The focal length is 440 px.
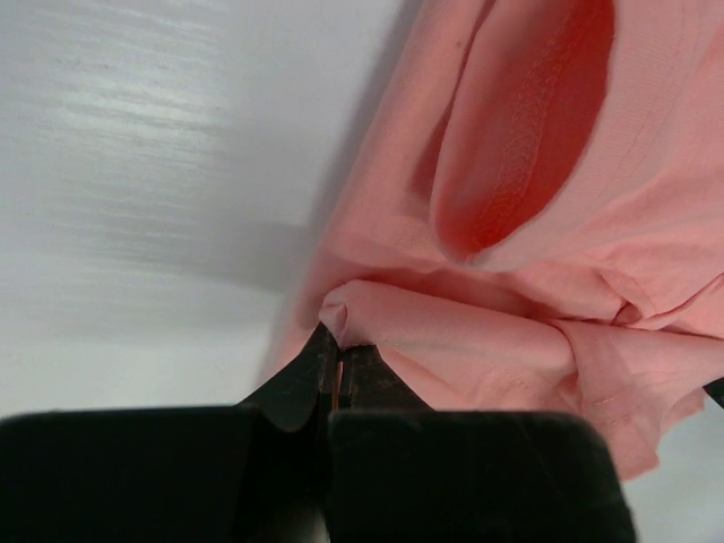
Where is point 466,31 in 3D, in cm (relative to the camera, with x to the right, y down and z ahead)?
(2.3, -5.5, 9.8)

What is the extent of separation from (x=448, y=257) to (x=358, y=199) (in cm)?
3.0

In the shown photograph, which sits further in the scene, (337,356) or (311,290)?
(311,290)

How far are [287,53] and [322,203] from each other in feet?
0.131

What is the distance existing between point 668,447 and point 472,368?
0.689 ft

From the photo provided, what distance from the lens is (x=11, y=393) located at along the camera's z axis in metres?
0.166

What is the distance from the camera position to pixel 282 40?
9.4 centimetres

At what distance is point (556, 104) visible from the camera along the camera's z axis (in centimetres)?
10.6

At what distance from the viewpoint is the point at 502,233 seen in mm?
121

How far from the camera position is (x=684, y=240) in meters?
0.151

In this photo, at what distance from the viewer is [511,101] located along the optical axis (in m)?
0.108

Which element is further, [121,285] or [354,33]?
[121,285]

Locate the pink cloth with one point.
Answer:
(453, 328)

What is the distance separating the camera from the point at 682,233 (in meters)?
0.149

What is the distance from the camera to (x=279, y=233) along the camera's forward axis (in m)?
0.130

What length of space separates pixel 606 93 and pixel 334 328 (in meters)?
0.090

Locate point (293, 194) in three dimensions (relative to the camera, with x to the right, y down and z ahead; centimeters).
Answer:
(-2.0, -2.3, 12.1)

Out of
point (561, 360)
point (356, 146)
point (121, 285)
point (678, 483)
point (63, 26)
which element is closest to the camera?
point (63, 26)
